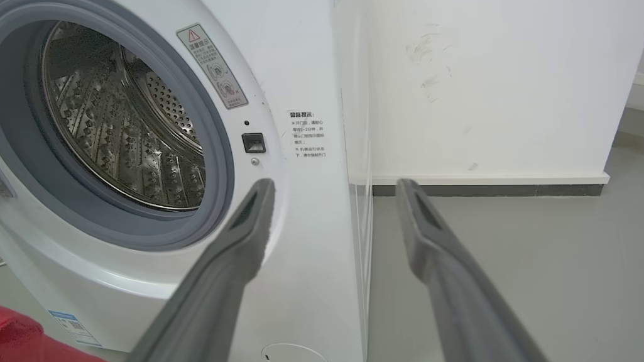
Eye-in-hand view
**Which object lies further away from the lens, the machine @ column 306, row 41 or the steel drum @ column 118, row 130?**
the steel drum

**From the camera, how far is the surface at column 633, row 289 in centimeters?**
63.6 cm

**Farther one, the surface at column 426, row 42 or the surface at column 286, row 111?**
the surface at column 426, row 42

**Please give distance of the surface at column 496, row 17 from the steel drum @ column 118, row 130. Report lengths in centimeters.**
92.3 cm

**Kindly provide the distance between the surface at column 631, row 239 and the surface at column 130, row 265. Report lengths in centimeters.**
112.9 cm

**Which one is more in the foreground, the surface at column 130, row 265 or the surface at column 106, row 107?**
the surface at column 130, row 265

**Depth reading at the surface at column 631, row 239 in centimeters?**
74.6 cm

